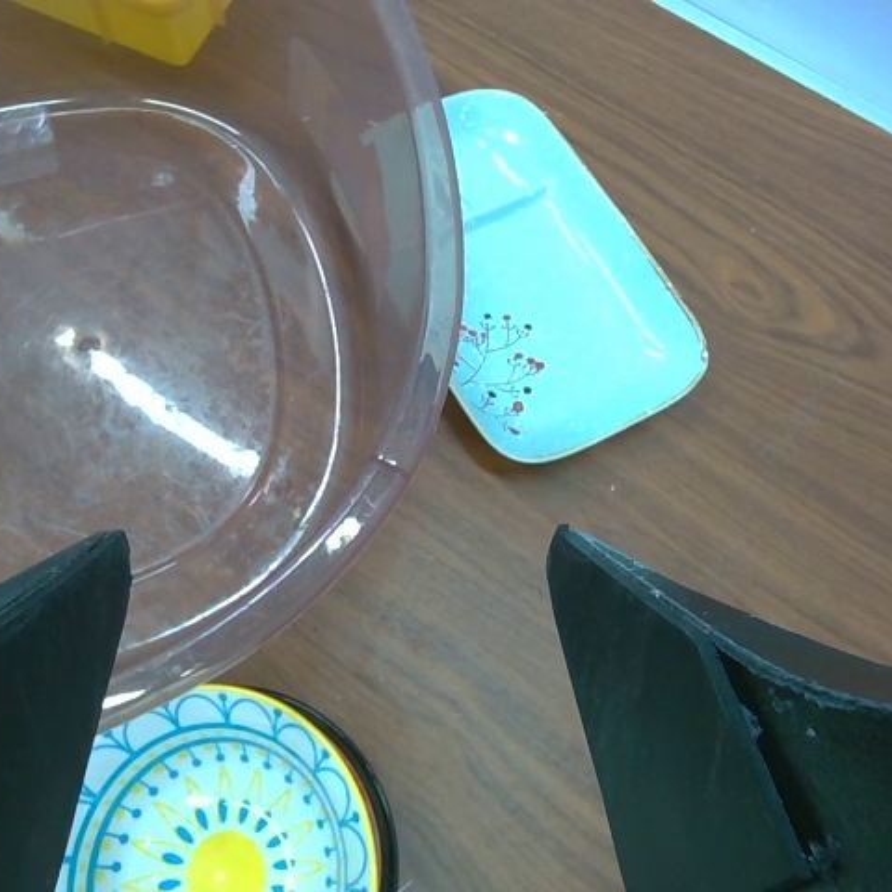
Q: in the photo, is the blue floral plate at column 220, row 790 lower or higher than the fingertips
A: In the photo, the blue floral plate at column 220, row 790 appears lower than the fingertips.
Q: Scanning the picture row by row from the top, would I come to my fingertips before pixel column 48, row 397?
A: No.
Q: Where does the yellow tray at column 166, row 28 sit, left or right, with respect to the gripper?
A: Left, judging by the image.
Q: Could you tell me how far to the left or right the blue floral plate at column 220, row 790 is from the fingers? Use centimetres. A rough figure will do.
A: 5 centimetres to the left, more or less.
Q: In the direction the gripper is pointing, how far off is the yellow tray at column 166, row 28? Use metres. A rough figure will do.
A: 0.40 metres ahead.
